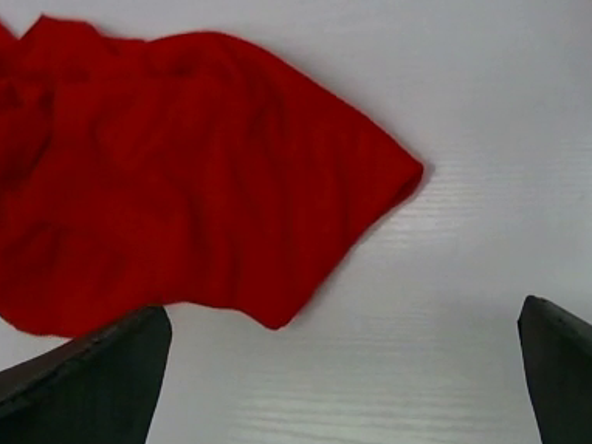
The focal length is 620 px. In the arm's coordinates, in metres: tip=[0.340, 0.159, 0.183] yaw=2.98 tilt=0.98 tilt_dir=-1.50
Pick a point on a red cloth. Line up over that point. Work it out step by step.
Red cloth: pixel (70, 177)
Going straight down, the gripper lands at: (459, 296)
Error right in the image ~ -0.221 m
Error up in the image ~ 0.069 m
Image right, in the arm's axes = (cos(yaw), sin(yaw)) = (cos(2.98), sin(2.98)) = (-0.987, 0.161)
Image up, in the arm's axes = (-sin(yaw), cos(yaw)) = (-0.161, -0.987)
Move = error right * image right + error up * image up = -0.221 * (-0.987, 0.161) + 0.069 * (-0.161, -0.987) = (0.207, -0.104) m
Goal = tip + move = (0.340, 0.159) + (0.207, -0.104) = (0.547, 0.055) m
Distance to move = sqrt(0.207**2 + (-0.104)**2) = 0.232 m
Lined up before moving (within 0.02 m)? 0.232 >= 0.02, so no
